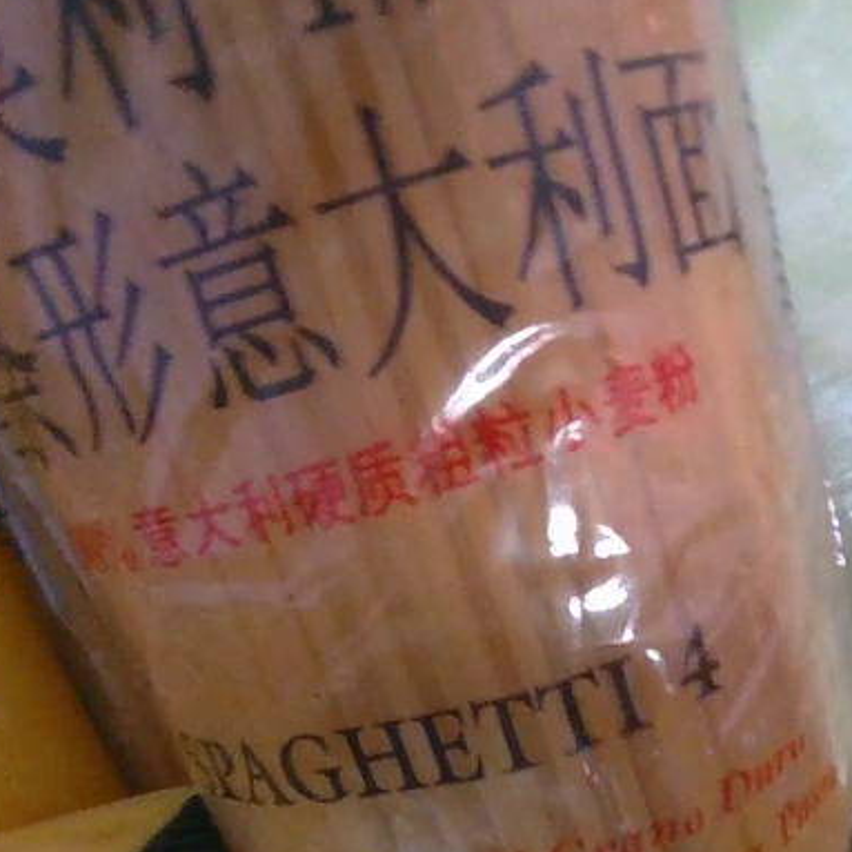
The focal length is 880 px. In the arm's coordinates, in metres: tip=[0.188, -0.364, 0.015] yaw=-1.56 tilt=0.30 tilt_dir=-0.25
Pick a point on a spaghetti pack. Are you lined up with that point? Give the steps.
Spaghetti pack: pixel (408, 417)
Spot straight below the gripper: (548, 777)
Error right in the image ~ -0.012 m
Error up in the image ~ 0.043 m
Image right, in the arm's axes = (cos(yaw), sin(yaw)) = (cos(-1.56), sin(-1.56)) = (0.011, -1.000)
Image up, in the arm's axes = (-sin(yaw), cos(yaw)) = (1.000, 0.011)
Move = error right * image right + error up * image up = -0.012 * (0.011, -1.000) + 0.043 * (1.000, 0.011) = (0.043, 0.012) m
Goal = tip + move = (0.188, -0.364) + (0.043, 0.012) = (0.231, -0.352) m
Distance to move = sqrt(0.043**2 + 0.012**2) = 0.045 m
Lined up (within 0.02 m)? 0.045 >= 0.02, so no
